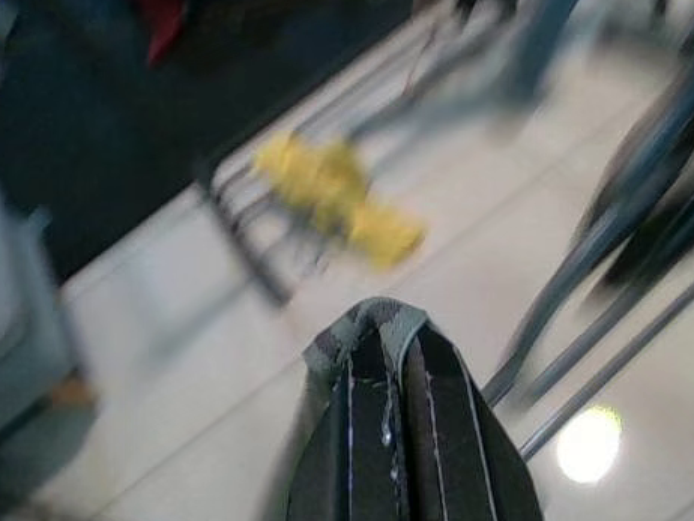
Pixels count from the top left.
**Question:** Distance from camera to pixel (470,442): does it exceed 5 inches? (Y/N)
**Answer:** N

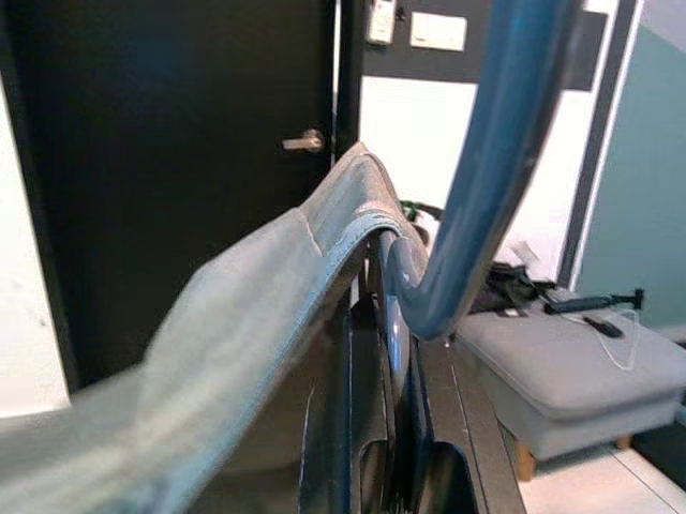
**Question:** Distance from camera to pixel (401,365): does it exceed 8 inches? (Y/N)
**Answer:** N

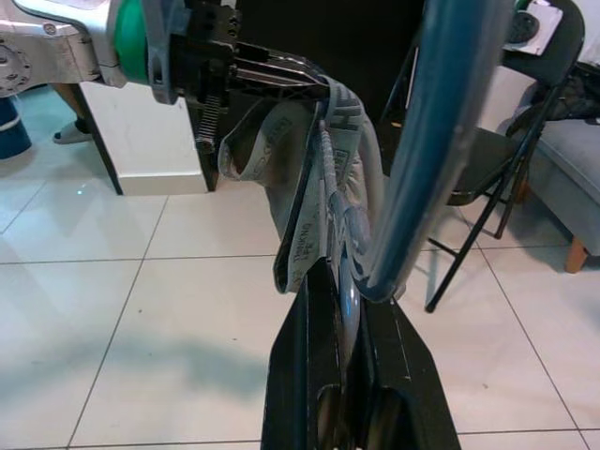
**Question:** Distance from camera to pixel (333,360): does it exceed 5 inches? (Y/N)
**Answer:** N

